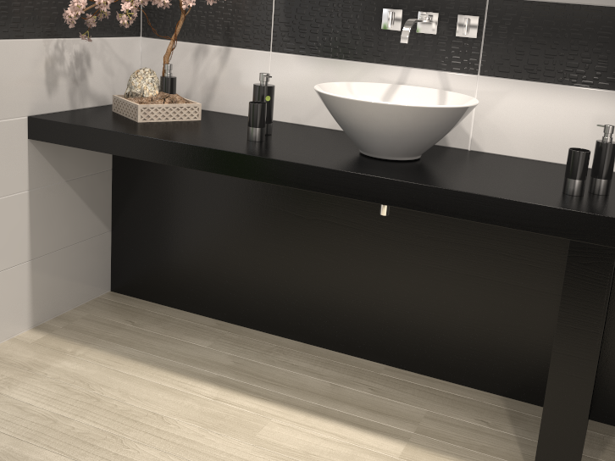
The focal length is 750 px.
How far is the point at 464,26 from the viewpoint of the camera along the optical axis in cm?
261

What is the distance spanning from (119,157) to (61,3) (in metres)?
0.70

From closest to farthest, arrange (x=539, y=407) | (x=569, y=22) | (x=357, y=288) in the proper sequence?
1. (x=569, y=22)
2. (x=539, y=407)
3. (x=357, y=288)

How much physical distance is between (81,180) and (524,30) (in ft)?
6.04

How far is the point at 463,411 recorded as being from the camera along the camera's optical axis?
104 inches

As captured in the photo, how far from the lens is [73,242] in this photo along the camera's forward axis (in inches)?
124

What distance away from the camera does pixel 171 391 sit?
104 inches

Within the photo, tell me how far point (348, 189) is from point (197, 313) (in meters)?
1.23

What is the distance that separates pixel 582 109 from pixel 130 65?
1.88m

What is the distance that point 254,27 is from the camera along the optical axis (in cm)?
302

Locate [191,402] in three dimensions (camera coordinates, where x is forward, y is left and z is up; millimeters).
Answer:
(2589, 387, -576)

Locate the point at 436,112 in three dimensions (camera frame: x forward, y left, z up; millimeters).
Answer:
(2285, -399, 364)

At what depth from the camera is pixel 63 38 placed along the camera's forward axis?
2857 mm

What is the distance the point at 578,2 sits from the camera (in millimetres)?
2477

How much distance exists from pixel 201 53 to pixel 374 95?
2.79ft

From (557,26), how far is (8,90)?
6.36 feet

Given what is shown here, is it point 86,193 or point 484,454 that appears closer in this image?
point 484,454

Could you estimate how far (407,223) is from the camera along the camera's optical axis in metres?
2.75

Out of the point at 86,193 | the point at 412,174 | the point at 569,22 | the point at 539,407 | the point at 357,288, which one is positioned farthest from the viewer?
the point at 86,193

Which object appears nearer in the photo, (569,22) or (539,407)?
(569,22)

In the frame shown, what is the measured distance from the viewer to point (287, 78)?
119 inches

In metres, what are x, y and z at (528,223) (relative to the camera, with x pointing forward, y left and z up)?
(2.08, -0.62, 0.02)

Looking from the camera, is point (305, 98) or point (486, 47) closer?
point (486, 47)
